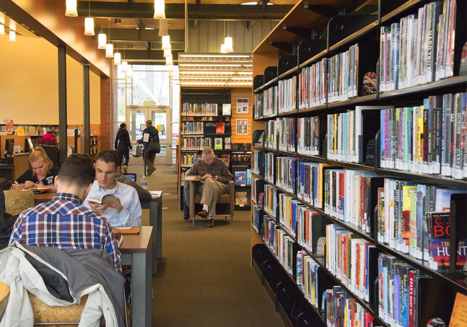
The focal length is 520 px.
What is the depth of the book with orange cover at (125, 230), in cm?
358.0
